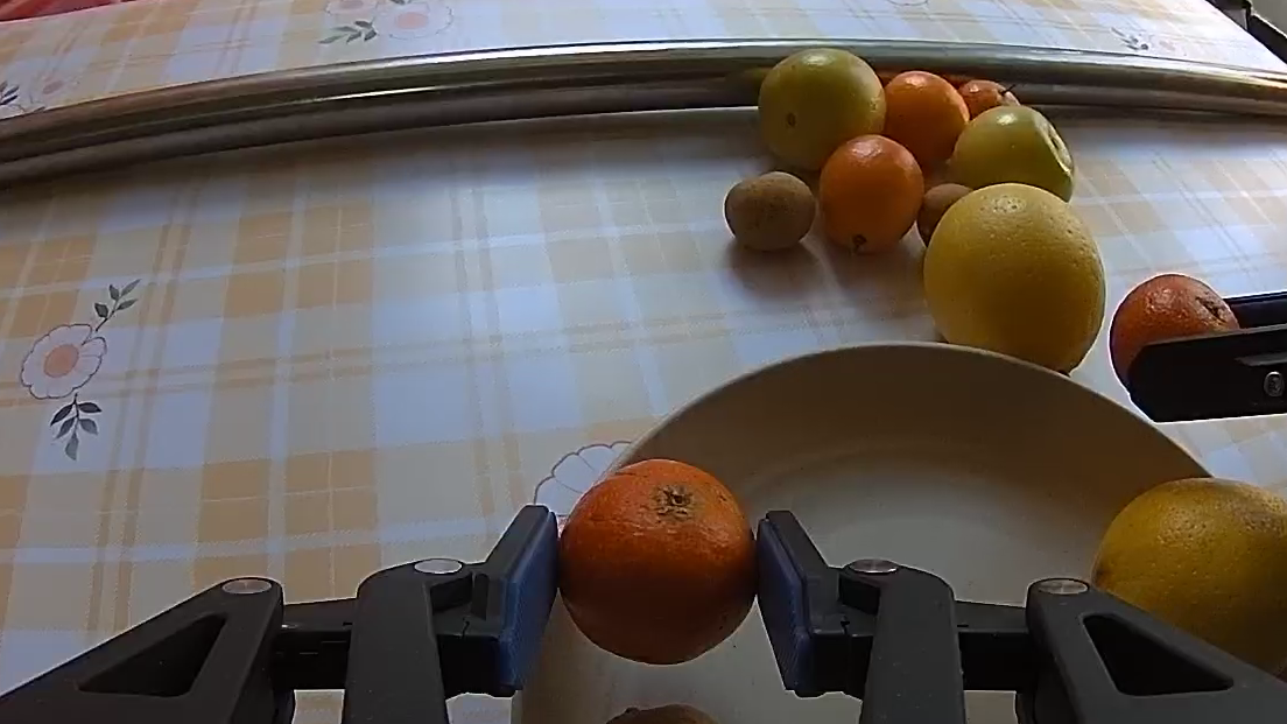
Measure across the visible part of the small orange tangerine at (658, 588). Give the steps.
Actual size: about 3.6 cm
Endpoints: (658, 458), (658, 665)
Size in the image = 665 - 458 = 207 px
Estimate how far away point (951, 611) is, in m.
0.09
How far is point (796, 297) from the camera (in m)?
0.28
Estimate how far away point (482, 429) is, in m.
0.23
